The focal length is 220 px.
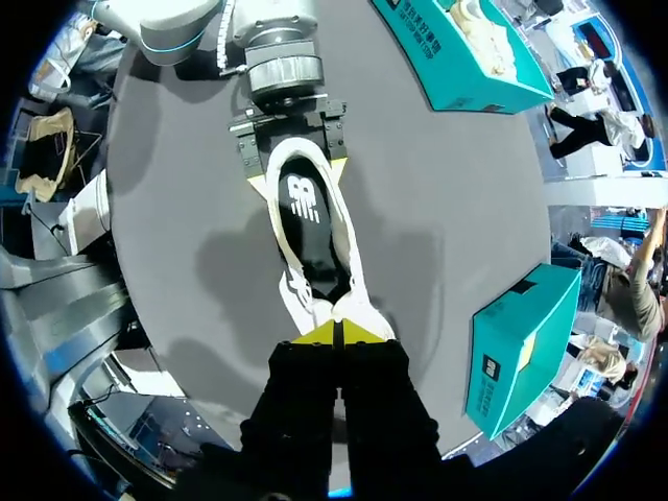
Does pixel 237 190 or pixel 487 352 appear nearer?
pixel 237 190

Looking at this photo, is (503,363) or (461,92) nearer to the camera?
(461,92)

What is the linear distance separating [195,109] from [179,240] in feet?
0.697

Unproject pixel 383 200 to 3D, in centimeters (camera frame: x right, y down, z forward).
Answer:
(6.6, -5.8, 31.9)

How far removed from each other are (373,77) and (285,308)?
398 millimetres

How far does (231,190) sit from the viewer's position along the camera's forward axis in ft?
0.920

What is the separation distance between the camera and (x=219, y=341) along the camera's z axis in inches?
11.54

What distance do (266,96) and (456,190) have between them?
0.327 metres

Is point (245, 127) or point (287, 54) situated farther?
point (245, 127)

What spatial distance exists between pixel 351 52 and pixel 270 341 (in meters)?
0.506

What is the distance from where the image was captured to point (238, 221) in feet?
0.940

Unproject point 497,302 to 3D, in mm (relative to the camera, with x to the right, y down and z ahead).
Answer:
(336, 132, 368)

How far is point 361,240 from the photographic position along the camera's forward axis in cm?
31.8

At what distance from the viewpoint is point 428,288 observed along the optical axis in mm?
345

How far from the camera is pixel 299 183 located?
0.833ft

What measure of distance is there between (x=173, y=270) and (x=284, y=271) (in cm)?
18.3

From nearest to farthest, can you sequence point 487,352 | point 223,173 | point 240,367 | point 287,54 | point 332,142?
point 287,54 → point 332,142 → point 223,173 → point 240,367 → point 487,352

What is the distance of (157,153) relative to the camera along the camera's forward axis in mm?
249

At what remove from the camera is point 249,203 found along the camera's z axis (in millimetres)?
287

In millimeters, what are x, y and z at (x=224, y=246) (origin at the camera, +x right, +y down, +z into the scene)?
(-161, 10, 286)

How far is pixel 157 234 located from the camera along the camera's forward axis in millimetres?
263

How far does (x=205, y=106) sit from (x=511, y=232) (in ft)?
2.069

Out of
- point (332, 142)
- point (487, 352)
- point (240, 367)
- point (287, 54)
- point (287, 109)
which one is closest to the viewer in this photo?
point (287, 54)
